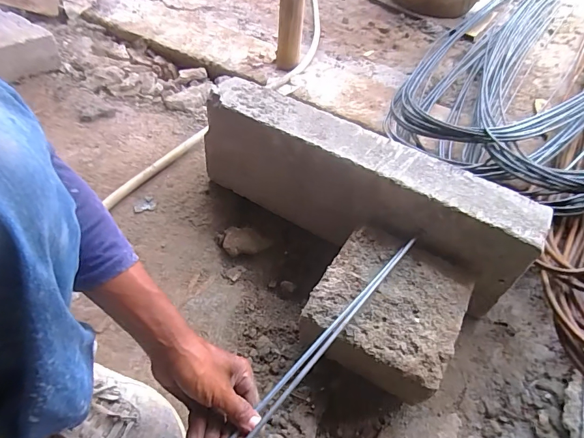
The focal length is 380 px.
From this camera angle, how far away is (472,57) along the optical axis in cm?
133.6

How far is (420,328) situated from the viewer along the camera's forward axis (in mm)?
520

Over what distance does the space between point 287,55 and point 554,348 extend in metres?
0.921

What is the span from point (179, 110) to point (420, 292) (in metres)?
0.774

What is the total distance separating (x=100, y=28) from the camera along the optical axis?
1.224 meters

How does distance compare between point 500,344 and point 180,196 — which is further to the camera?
point 180,196

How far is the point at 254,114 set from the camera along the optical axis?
663mm

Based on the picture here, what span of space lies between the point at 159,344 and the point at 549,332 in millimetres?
642

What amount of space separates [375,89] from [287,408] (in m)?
0.885

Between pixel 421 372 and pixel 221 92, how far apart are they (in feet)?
1.828

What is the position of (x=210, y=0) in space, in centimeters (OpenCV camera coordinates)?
(-31.5, -84.3, 148.1)

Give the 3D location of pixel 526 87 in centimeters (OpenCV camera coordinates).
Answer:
(77.0, -43.1, 126.2)

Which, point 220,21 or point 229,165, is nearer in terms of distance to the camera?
point 229,165

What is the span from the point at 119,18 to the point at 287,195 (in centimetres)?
97.2

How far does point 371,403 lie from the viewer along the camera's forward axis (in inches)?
22.50

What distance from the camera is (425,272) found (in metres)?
0.576

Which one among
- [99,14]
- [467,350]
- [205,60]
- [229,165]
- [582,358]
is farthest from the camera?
[99,14]

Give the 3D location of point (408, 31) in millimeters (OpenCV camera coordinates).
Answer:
(455, -728, 1493)

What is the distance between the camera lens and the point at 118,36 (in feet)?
3.975

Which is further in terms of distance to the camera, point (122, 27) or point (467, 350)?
point (122, 27)

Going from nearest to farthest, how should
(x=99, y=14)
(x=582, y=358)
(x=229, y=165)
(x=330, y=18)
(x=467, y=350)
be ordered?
1. (x=582, y=358)
2. (x=467, y=350)
3. (x=229, y=165)
4. (x=99, y=14)
5. (x=330, y=18)

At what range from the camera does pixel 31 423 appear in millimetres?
315

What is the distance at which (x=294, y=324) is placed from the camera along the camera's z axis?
2.114ft
